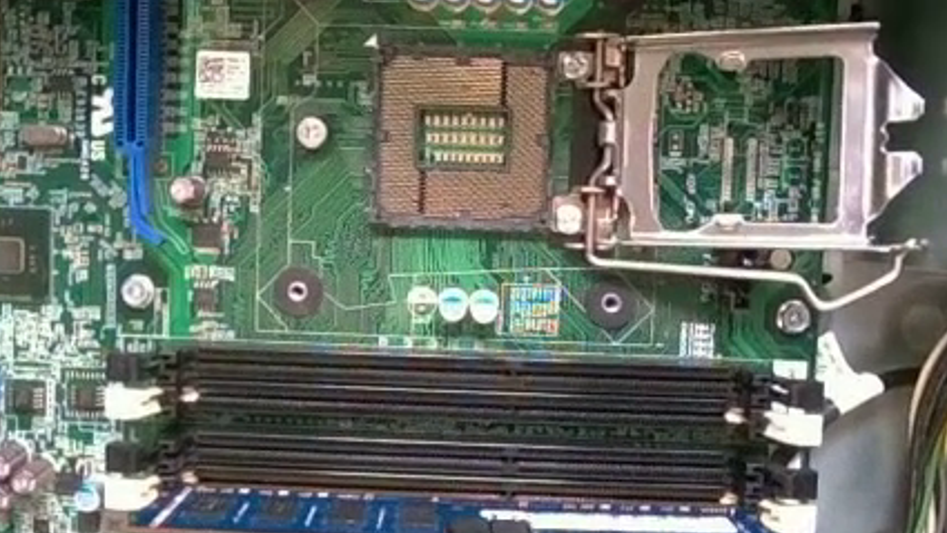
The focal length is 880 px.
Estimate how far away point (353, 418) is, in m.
0.211
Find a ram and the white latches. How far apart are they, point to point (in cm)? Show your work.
Ram: at (408, 516), depth ≈ 19.9 cm
White latches: at (792, 518), depth ≈ 19.5 cm
Difference in the image plane ≈ 8.5 cm
Depth difference = 19.9 - 19.5 = 0.4 cm
Straight-line distance = √(difference in the image plane² + depth difference²) = √(8.5² + 0.4²) = 8.5 cm
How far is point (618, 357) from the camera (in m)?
0.211
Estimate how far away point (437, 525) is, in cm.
19.6
